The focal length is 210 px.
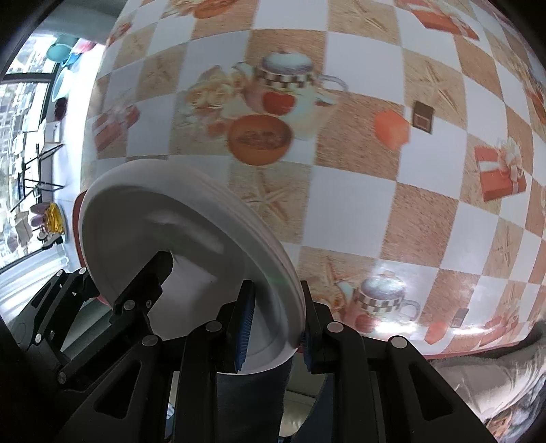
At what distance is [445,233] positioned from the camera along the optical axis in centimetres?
15.6

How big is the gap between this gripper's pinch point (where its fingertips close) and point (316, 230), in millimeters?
74

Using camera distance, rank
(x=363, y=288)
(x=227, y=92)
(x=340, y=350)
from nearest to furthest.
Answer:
(x=340, y=350)
(x=227, y=92)
(x=363, y=288)

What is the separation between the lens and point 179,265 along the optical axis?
5.41 inches

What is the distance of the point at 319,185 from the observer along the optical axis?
17.1cm

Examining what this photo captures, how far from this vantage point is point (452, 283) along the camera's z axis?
0.549 feet

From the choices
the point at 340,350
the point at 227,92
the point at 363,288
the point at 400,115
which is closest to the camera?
the point at 340,350

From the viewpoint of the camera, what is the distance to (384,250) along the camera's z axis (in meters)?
0.176

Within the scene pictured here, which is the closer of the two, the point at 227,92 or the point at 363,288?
the point at 227,92

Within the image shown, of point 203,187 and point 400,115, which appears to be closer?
point 203,187

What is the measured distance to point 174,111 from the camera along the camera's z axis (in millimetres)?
172

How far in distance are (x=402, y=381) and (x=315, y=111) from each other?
0.595 feet

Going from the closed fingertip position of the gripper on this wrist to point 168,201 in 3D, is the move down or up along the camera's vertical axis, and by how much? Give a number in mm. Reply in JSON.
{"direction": "up", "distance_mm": 53}

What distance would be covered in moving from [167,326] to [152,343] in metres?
0.103

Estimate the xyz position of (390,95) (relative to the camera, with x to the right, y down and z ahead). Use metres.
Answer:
(0.099, -0.115, 0.133)

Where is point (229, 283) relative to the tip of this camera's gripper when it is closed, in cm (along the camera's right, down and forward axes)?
(-2.9, -0.3, 0.0)

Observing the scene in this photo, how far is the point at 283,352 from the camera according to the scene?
0.103 meters

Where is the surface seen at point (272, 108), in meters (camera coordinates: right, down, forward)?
(-0.001, -0.103, 0.158)

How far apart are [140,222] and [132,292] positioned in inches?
1.89

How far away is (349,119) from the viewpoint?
0.149 metres

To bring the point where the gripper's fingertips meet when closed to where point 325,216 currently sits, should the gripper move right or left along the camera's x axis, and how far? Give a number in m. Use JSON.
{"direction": "right", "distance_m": 0.043}

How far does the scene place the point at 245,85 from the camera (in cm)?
15.4

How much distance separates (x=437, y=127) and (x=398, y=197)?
0.081m

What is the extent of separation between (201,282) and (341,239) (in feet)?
0.398

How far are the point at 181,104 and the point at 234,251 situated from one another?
0.534 feet

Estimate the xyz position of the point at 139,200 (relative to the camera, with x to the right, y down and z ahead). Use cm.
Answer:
(-8.3, -1.8, 11.0)

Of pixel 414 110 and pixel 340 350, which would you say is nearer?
pixel 340 350
